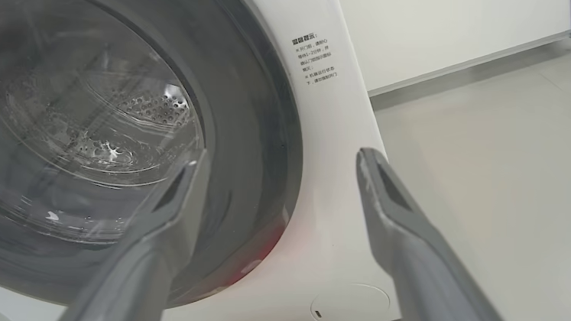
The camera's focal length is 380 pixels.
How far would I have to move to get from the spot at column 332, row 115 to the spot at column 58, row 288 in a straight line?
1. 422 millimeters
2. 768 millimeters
1.
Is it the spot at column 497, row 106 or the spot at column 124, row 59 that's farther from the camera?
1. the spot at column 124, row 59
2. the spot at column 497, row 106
2.
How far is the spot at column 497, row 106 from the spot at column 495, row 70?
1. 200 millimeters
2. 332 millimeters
1.
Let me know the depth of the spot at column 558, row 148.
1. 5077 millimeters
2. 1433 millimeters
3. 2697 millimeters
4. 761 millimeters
4.
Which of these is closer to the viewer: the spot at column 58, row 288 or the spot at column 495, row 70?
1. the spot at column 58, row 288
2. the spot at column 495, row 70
1.
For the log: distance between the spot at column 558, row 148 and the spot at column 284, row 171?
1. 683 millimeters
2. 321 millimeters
1.
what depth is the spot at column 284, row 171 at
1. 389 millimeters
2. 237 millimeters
1.
